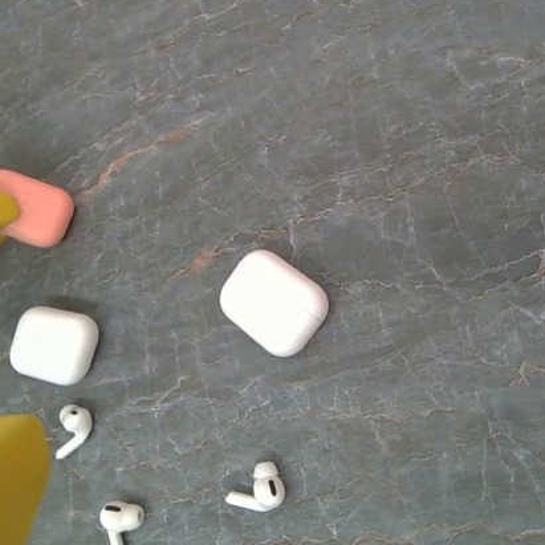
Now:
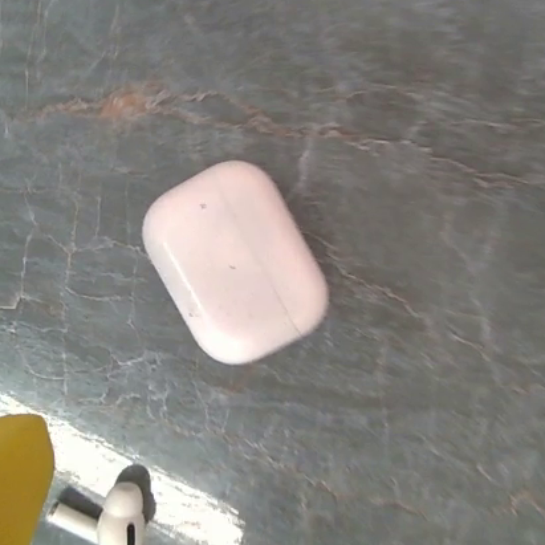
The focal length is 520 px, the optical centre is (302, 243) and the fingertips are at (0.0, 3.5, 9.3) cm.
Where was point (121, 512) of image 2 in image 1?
[263, 474]
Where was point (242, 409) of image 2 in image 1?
[314, 389]
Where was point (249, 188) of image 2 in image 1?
[262, 260]
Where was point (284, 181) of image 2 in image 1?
[286, 254]
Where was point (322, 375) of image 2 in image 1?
[352, 347]
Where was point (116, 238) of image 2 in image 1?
[216, 325]
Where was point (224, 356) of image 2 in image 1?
[282, 349]
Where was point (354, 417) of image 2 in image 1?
[382, 363]
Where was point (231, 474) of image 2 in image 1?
[325, 434]
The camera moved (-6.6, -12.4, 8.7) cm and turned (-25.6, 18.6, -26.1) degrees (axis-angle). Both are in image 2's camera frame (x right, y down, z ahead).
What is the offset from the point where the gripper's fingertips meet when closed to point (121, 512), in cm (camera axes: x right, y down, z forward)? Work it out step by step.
In image 1: (263, 474)
Lens distortion: small
Without the rotation = (263, 474) rotated by (25.6, -18.6, 26.1) degrees = (46, 164)
Parallax in y = 164 - 512 = -348 px
Pixels from centre = 164 - 243 = -79 px
Depth = (focal length × move down - pixels from centre × move ahead) / parallax = (520 × (-12.4) - (-79) × 8.7) / (-348) = (-6448 - (-687.3)) / (-348) = -5760.7 / (-348) = 16.6 cm
Right of the camera = (x - centre x) × depth / focal length = (121 - 302) × 16.6 / 520 = -5.8 cm
Down from the camera = (y - centre y) × depth / focal length = (512 - 243) × 16.6 / 520 = 8.6 cm
From the fingertips = (right, down, depth) - fingertips = (-5.8, 8.6, 16.6) - (0.0, 3.5, 9.3) = (-5.8, 5.1, 7.3) cm
Would the fingertips close on that exact spot? no
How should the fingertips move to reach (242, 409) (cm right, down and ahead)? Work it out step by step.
In image 1: (314, 389)
Lens distortion: small
Without the rotation = (314, 389) rotated by (25.6, -18.6, 26.1) degrees = (130, 109)
Parallax in y = 109 - 409 = -300 px
Pixels from centre = 109 - 243 = -134 px
Depth = (focal length × move down - pixels from centre × move ahead) / parallax = (520 × (-12.4) - (-134) × 8.7) / (-300) = (-6448 - (-1165.8)) / (-300) = -5282.2 / (-300) = 17.6 cm
Right of the camera = (x - centre x) × depth / focal length = (242 - 302) × 17.6 / 520 = -2.0 cm
Down from the camera = (y - centre y) × depth / focal length = (409 - 243) × 17.6 / 520 = 5.6 cm
From the fingertips = (right, down, depth) - fingertips = (-2.0, 5.6, 17.6) - (0.0, 3.5, 9.3) = (-2.0, 2.1, 8.3) cm
Would the fingertips close on that exact spot? no
